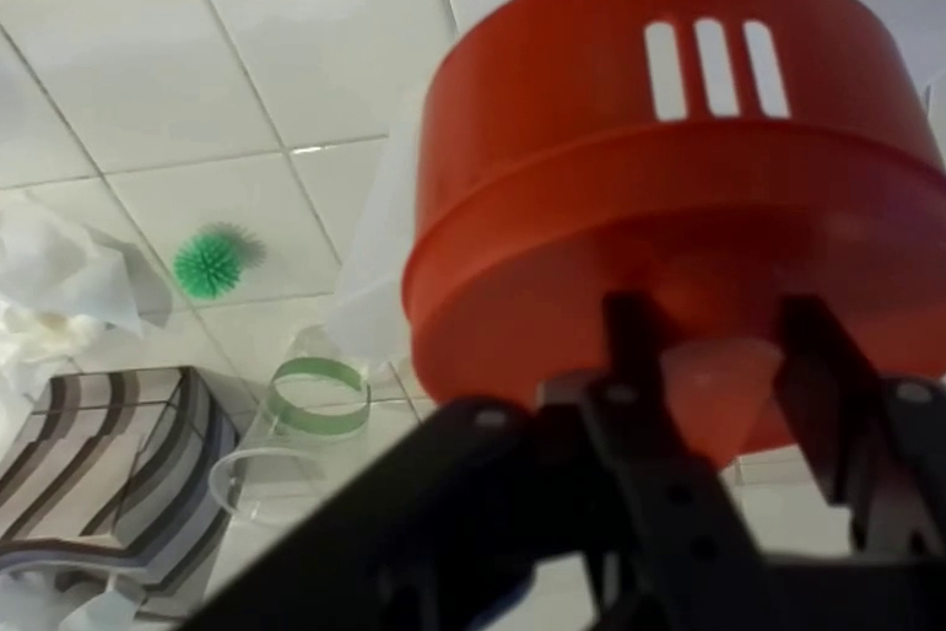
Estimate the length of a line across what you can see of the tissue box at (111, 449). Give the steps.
Physical size ≈ 13.4 cm
Endpoints: (81, 570), (132, 371)
Size in the image = √((132 − 81)² + (570 − 371)²) = 205 px
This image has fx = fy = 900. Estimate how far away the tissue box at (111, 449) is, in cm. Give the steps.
Depth = focal length × physical size / size in the image = 900 × 13.4 / 205 = 58.8 cm
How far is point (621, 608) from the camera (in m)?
0.090
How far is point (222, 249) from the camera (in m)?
0.528
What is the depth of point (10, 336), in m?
0.573
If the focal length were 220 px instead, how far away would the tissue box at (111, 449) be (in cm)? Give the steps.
Depth = focal length × physical size / size in the image = 220 × 13.4 / 205 = 14.4 cm
